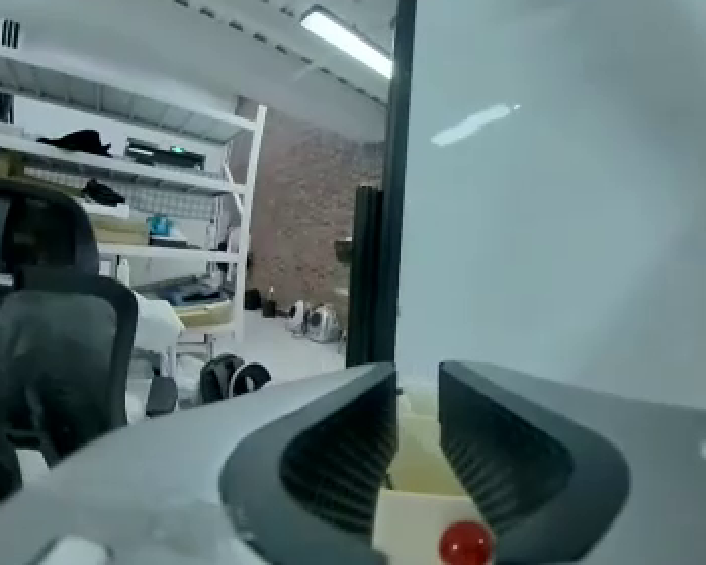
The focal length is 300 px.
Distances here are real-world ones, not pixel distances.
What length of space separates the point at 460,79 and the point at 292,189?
444.4 centimetres

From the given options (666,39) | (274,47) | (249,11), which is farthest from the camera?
(274,47)

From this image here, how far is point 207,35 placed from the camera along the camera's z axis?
6.160 feet

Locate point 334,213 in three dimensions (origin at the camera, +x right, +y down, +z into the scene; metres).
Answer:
(-0.244, -0.859, 3.832)

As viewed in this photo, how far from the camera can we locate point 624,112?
19.6 centimetres

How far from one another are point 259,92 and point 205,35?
0.668 metres

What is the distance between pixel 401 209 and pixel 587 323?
0.200 metres

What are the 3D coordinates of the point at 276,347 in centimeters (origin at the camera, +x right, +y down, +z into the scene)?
(-84.0, 71.6, 344.3)

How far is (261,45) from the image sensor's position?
2.143 m

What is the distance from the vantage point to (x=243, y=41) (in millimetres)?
2053

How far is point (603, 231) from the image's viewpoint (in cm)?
21.8

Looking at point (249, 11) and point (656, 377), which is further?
point (249, 11)

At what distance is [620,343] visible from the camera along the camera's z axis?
0.729 feet

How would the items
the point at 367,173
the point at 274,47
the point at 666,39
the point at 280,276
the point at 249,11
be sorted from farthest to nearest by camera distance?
1. the point at 280,276
2. the point at 367,173
3. the point at 274,47
4. the point at 249,11
5. the point at 666,39

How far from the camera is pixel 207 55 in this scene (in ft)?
6.433

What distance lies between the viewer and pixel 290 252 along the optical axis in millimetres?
4449

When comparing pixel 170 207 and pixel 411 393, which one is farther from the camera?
pixel 170 207

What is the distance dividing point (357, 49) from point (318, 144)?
2.448m

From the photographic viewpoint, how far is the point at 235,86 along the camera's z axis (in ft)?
7.431

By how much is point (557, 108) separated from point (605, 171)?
0.078m

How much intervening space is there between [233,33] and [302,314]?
3.196 metres

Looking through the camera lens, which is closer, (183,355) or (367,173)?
(183,355)

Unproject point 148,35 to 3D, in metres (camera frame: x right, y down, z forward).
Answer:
(-1.625, -1.684, 1.646)
